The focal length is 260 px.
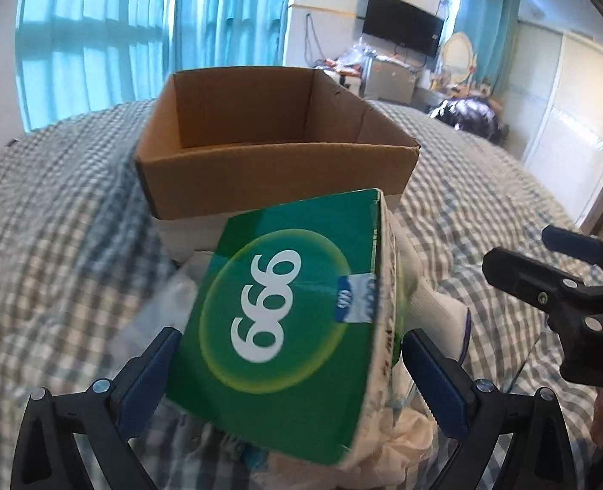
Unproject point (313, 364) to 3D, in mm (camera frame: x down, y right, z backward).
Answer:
(35, 4, -71)

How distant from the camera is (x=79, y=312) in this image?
134 mm

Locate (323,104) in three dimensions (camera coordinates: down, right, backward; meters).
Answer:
(-0.172, 0.028, -0.287)

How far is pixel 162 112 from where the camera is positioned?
0.606 ft

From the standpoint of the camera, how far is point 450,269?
0.248m

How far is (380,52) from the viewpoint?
1671 mm

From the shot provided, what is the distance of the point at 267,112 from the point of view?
317 millimetres

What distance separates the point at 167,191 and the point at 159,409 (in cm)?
13.1

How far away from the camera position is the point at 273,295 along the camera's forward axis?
93 millimetres

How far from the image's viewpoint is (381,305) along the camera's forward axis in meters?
0.075

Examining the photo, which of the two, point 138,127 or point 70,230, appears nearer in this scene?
point 70,230

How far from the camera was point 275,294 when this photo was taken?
92mm

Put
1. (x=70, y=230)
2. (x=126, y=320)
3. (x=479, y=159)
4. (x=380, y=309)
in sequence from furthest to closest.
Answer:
(x=479, y=159) → (x=70, y=230) → (x=126, y=320) → (x=380, y=309)

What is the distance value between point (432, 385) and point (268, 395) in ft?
0.187

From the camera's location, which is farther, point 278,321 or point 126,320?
point 126,320

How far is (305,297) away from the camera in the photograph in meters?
0.087

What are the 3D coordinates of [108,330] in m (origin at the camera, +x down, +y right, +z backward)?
(0.060, -0.137, -0.143)

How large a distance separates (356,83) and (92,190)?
1787 mm

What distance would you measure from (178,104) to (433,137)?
0.455m

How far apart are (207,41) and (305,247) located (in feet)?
7.487

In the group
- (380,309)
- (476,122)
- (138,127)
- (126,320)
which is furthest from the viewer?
(476,122)

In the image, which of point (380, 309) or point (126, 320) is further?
point (126, 320)

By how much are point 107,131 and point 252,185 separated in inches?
16.33
